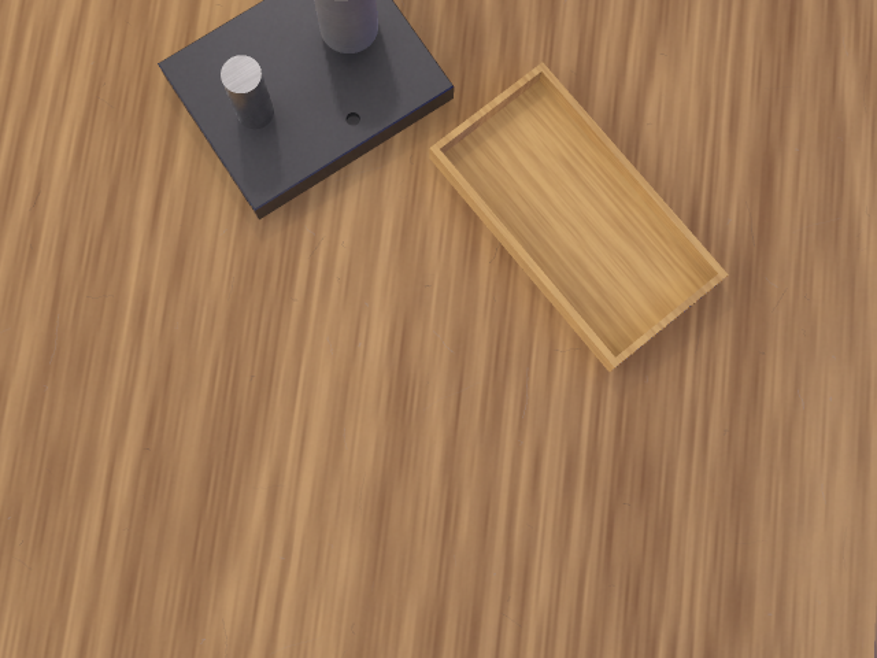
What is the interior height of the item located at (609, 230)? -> about 0.8 centimetres
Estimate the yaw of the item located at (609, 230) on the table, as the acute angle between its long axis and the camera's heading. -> about 43°
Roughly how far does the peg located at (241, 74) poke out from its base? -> about 3.1 centimetres
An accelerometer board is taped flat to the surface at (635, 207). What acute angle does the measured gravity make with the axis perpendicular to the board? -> about 0°
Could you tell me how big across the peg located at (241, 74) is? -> about 1.3 centimetres
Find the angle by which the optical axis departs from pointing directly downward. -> about 11°
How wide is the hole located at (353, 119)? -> about 0.5 centimetres
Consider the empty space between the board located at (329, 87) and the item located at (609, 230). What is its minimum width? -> about 1.2 centimetres
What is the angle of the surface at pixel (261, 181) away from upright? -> about 90°
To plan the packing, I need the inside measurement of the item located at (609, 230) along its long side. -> about 9.3 centimetres
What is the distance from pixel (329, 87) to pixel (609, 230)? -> about 10.8 centimetres
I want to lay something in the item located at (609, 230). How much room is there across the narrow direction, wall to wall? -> about 4.5 centimetres
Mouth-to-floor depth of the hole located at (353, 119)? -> about 0.3 centimetres
